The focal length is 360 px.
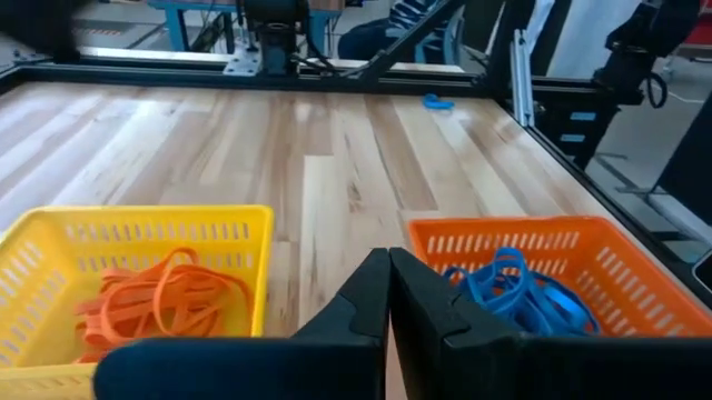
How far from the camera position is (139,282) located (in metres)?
0.210

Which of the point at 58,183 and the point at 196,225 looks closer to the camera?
the point at 196,225

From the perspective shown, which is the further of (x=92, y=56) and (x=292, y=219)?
(x=92, y=56)

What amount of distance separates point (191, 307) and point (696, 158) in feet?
7.777

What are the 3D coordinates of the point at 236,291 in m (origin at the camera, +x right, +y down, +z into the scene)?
(-0.084, 0.061, 0.247)

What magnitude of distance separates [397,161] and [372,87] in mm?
217

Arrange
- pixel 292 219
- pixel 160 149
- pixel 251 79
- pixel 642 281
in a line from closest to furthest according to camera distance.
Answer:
1. pixel 642 281
2. pixel 292 219
3. pixel 160 149
4. pixel 251 79

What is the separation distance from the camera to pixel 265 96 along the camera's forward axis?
54.6 cm

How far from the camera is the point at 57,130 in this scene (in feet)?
1.372

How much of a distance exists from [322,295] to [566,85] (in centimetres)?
61.4

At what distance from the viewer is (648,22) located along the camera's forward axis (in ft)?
1.886

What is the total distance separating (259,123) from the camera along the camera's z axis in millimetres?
473

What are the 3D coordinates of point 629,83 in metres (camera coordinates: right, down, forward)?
(0.470, -0.207, 0.619)

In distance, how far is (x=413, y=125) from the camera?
1.659 feet

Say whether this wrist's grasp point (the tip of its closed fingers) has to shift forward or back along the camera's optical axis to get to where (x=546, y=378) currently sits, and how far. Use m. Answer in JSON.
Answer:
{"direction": "back", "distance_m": 0.074}

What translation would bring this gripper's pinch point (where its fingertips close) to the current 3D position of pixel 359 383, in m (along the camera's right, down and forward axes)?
(-0.010, -0.001, -0.074)

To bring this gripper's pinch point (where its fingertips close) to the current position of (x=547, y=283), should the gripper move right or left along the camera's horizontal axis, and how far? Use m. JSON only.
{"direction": "right", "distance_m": 0.120}

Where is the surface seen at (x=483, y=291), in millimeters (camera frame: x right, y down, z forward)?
(79, 56, 227)

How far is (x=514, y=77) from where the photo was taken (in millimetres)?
552

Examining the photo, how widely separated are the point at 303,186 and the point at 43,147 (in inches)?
11.40

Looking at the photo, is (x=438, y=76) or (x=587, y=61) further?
(x=587, y=61)

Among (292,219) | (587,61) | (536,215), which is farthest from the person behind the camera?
(587,61)

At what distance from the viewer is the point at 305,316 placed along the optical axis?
0.245 m

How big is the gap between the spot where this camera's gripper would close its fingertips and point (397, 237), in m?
0.209

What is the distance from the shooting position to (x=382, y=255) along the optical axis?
0.324 ft

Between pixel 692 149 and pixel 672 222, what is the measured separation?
384 mm

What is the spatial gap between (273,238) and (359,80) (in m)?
0.364
